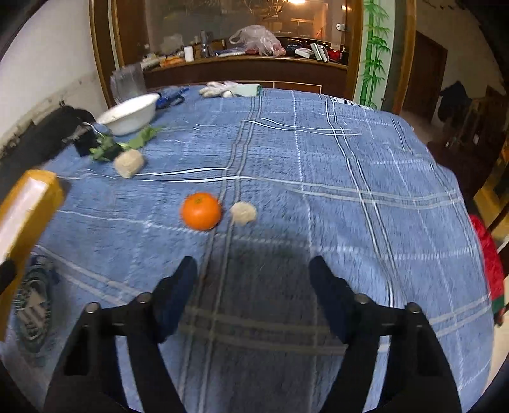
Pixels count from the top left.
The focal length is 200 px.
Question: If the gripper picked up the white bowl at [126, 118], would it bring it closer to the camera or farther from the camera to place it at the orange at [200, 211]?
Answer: closer

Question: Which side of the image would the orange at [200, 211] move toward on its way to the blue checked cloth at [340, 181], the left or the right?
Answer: right

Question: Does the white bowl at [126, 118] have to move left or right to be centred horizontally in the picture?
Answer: right

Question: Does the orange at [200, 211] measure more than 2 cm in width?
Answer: yes

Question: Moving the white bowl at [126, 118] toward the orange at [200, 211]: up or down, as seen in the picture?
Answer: down

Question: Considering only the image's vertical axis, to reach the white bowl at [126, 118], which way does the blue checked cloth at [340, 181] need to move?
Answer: up

